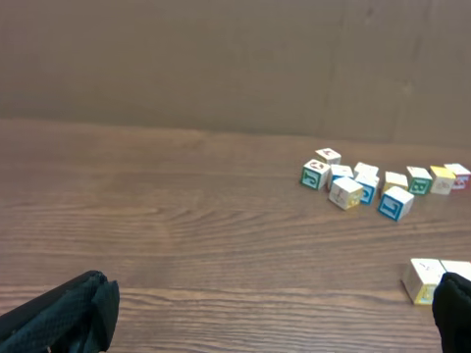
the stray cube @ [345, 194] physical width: 40 millimetres
